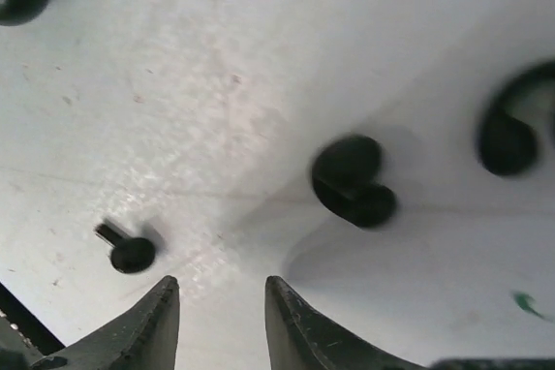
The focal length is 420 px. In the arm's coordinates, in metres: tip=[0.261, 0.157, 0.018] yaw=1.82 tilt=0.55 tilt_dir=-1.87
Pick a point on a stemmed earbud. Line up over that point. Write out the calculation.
Stemmed earbud: pixel (129, 252)
Where the gripper would land: (236, 262)
Gap right in the picture: about -0.044 m
Gap up in the picture: about -0.002 m
Picture right, in the arm's axes = (cos(yaw), sin(yaw)) = (cos(1.82), sin(1.82)) = (-0.247, 0.969)
Picture up, in the arm's axes = (-sin(yaw), cos(yaw)) = (-0.969, -0.247)
Move = gap right * picture right + gap up * picture up = -0.044 * (-0.247, 0.969) + (-0.002) * (-0.969, -0.247) = (0.013, -0.042) m
Target = tip + move = (0.261, 0.157) + (0.013, -0.042) = (0.274, 0.115) m
Length of the move = sqrt(0.013^2 + (-0.042)^2) = 0.044 m
Already lined up (within 0.02 m)? 0.044 >= 0.02, so no
